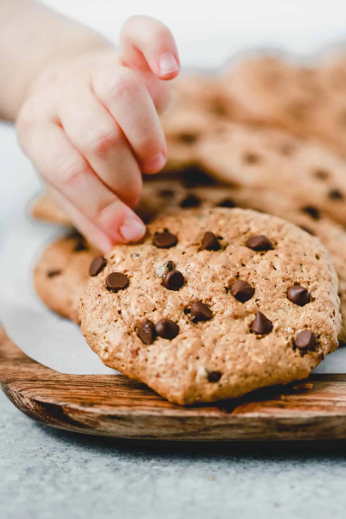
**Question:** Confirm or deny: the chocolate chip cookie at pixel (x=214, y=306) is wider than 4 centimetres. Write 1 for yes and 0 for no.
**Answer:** 1

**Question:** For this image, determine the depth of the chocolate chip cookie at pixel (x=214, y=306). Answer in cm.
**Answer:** 23.0 centimetres

